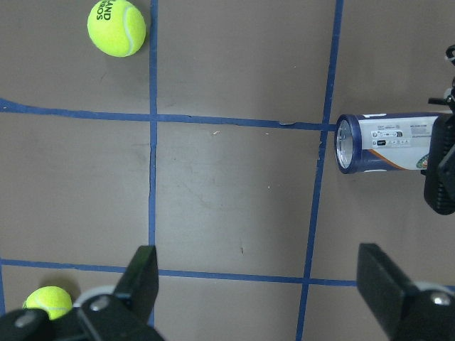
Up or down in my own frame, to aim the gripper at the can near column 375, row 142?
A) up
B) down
A) up
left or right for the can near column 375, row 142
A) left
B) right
B) right
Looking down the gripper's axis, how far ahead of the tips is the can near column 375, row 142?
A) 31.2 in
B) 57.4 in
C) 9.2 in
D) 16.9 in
C) 9.2 in
